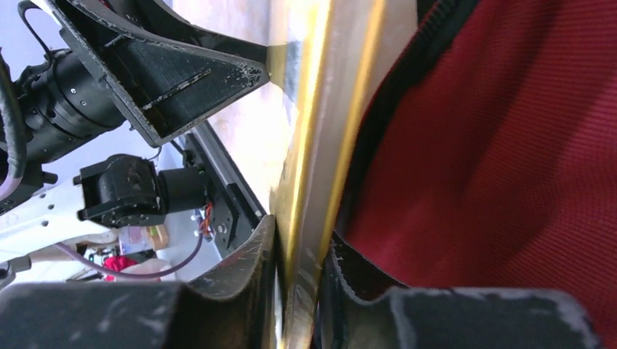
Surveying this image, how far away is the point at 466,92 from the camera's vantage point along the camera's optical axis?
13.4 centimetres

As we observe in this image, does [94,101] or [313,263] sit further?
[94,101]

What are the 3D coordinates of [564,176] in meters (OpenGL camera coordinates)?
(0.089, 0.000, -0.108)

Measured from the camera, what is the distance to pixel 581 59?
0.333ft

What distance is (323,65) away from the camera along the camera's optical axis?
69 millimetres

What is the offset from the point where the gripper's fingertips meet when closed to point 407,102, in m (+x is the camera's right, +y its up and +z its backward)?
(0.053, 0.057, -0.008)

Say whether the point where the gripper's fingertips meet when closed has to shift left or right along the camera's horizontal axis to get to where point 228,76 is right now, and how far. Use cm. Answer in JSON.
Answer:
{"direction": "left", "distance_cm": 4.6}

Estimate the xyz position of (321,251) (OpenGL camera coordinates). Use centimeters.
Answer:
(0.4, -2.2, -9.5)

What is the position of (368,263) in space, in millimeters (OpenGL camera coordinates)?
(17, -24, -88)

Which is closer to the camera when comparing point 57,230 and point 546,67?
point 546,67

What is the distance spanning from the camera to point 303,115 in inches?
3.02

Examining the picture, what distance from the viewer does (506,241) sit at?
0.124 meters

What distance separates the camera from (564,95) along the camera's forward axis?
0.106 m

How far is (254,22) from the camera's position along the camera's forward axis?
12.08 inches

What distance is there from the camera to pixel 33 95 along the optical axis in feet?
0.726

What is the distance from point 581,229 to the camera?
0.335ft

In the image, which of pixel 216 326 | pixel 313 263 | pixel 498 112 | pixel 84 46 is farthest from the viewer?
pixel 84 46

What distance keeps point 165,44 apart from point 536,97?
18.6cm

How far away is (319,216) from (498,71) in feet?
0.308

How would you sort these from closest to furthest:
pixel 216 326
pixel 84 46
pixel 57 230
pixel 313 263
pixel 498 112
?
pixel 216 326 < pixel 313 263 < pixel 498 112 < pixel 84 46 < pixel 57 230

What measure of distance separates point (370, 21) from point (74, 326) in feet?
0.225

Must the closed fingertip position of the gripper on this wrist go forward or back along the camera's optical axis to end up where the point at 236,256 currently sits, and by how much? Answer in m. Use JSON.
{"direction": "back", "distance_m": 0.055}

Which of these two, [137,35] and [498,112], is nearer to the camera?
[498,112]

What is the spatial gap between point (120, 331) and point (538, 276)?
13.1cm

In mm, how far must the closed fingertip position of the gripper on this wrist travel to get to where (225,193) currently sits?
291

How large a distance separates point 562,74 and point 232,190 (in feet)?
1.173

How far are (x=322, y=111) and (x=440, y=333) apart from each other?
54 millimetres
